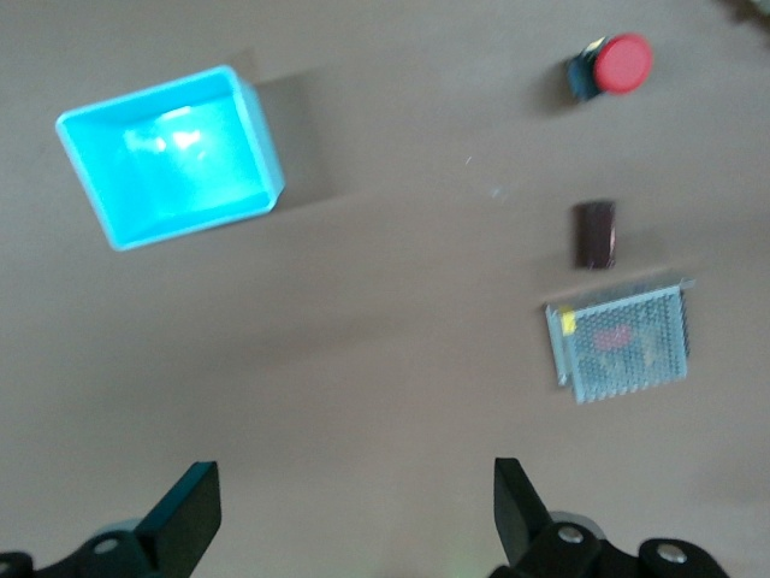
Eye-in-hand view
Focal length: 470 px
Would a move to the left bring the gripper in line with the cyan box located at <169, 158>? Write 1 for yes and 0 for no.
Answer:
1
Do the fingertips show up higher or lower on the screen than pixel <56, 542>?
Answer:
Higher
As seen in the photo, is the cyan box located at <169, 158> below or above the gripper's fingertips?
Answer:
Above
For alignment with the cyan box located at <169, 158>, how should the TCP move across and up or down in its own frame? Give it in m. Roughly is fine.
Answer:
Left 0.19 m, then up 0.16 m
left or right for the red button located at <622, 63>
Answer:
Right
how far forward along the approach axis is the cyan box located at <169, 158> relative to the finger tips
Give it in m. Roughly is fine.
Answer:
0.28 m
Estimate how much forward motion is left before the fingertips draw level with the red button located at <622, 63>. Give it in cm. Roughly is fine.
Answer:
18 cm
